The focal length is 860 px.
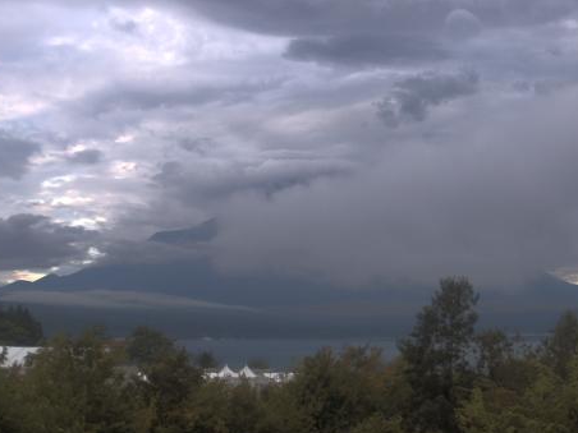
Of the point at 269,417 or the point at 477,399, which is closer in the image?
the point at 477,399

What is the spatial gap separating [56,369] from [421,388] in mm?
19623

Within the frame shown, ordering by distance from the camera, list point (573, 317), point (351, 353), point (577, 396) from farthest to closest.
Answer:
point (573, 317) > point (351, 353) > point (577, 396)

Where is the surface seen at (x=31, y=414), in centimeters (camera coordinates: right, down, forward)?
(-472, 363, 1577)

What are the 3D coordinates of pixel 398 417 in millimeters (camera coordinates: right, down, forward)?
(2842, 5221, 22145)

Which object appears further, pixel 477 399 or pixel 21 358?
pixel 21 358

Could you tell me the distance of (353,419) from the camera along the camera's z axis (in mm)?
29226

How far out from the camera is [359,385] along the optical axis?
31037 millimetres

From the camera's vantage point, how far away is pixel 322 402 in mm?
28851

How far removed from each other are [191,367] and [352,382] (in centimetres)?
606

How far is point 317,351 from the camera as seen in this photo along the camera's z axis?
31801 millimetres

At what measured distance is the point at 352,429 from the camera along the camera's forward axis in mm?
23494

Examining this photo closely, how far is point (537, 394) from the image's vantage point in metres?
15.3

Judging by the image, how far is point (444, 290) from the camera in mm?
42826

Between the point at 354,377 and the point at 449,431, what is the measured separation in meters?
6.34

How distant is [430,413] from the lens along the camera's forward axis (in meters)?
35.9

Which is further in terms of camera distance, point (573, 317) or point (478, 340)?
point (573, 317)

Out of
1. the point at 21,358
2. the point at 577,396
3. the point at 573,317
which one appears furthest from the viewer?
the point at 21,358

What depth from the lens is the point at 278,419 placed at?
2653 cm

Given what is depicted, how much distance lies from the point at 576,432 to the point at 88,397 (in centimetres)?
1497

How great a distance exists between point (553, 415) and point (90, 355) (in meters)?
16.0

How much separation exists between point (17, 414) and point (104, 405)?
8.38 metres

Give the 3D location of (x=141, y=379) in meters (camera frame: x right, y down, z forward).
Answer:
(-5.39, 5.98, 31.35)
